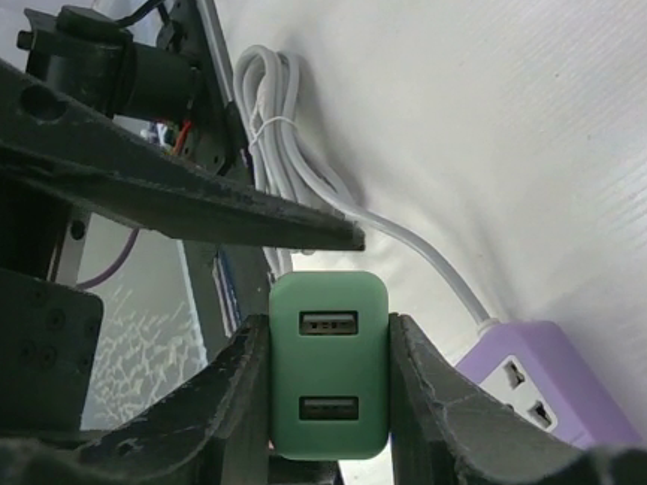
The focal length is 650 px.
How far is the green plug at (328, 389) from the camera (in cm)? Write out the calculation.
Real size ≈ 3.9 cm
Opposite edges: (328, 272), (328, 458)
Size in pixels = 458 - 272 = 186 px
Depth = focal length · real size / size in pixels = 650 · 3.9 / 186 = 13.6 cm
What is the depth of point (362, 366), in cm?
13.5
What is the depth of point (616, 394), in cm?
26.0
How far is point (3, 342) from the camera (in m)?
0.157
